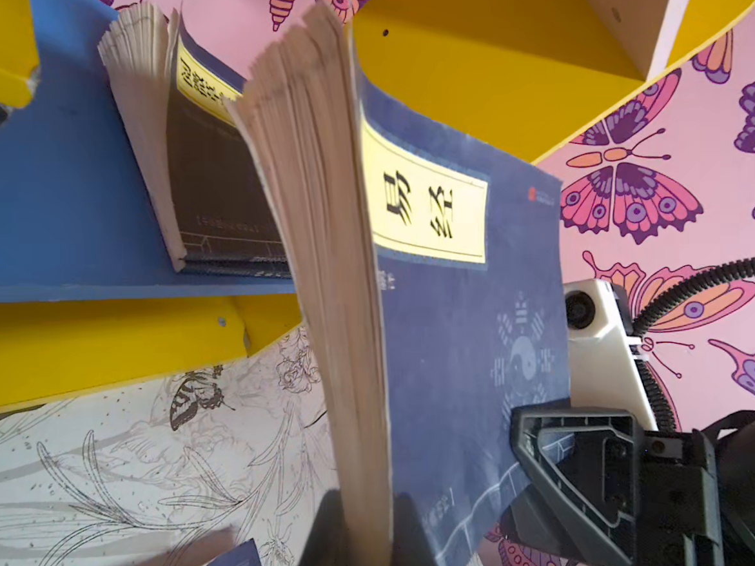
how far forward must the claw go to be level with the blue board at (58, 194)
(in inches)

4.9

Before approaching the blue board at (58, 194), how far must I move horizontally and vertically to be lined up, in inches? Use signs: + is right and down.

[-5.2, -1.2]

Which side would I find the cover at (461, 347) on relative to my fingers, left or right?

right

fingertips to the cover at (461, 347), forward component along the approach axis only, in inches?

2.4

